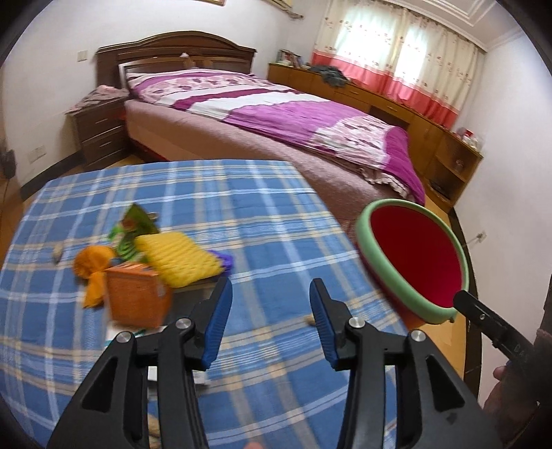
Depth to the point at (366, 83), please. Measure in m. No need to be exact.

2.4

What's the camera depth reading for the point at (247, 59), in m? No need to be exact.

2.2

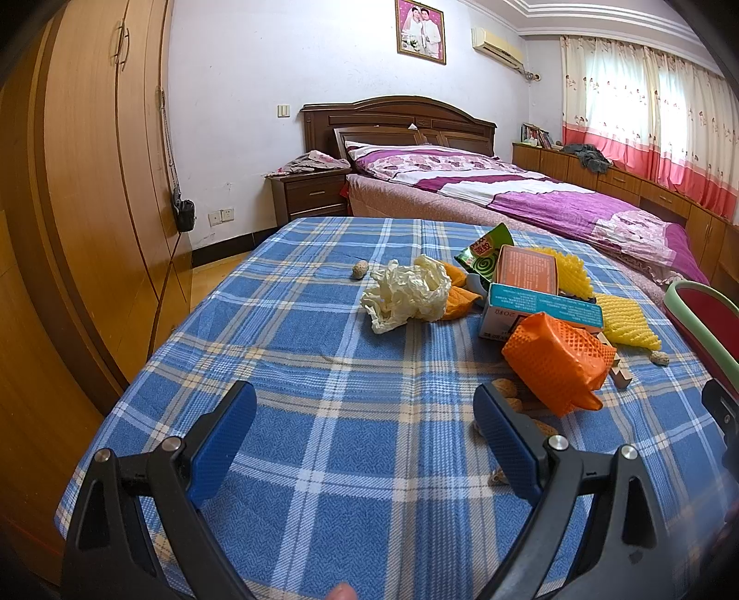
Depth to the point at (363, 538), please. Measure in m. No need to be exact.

0.1

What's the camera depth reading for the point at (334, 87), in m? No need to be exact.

1.6

